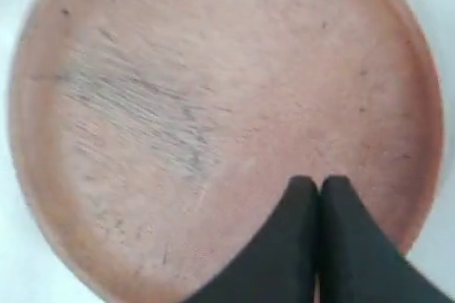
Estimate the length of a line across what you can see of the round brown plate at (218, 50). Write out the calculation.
Physical size ≈ 15.6 cm
Edges: (13, 149), (423, 39)
Size in the image = √((423 - 13)² + (149 - 39)²) = 424 px
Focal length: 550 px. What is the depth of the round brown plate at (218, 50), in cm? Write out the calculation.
Depth = focal length · physical size / size in the image = 550 · 15.6 / 424 = 20.2 cm
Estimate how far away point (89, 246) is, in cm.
20.5
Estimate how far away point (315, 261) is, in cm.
9.4
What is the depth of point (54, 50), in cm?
19.8
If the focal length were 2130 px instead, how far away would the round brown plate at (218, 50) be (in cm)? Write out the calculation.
Depth = focal length · physical size / size in the image = 2130 · 15.6 / 424 = 78.4 cm
